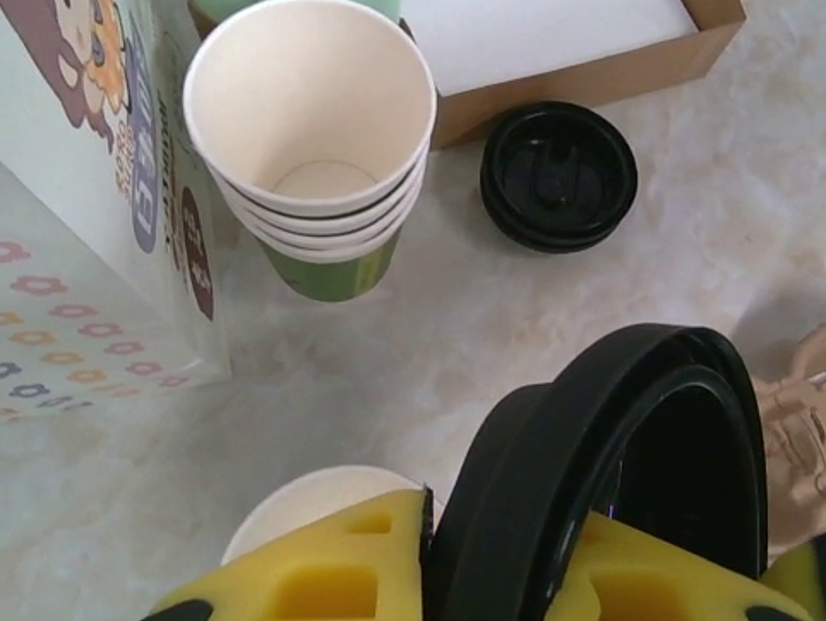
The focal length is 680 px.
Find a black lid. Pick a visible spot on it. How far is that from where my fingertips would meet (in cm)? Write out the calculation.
Where the fingertips would meet: at (479, 531), depth ≈ 9.4 cm
Black lid: at (559, 167), depth ≈ 40.1 cm
Ahead = object depth - fingertip depth = 40.1 - 9.4 = 30.7 cm
Right of the fingertips ≈ 5.0 cm
Down from the fingertips ≈ -10.4 cm
Distance = √(ahead² + right² + down²) = √(30.7² + 5.0² + (-10.4)²) = 32.8 cm
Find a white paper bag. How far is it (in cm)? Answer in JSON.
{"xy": [76, 270], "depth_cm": 19.3}
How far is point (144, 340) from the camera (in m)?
0.261
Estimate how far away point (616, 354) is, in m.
0.089
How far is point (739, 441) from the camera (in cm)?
13.0
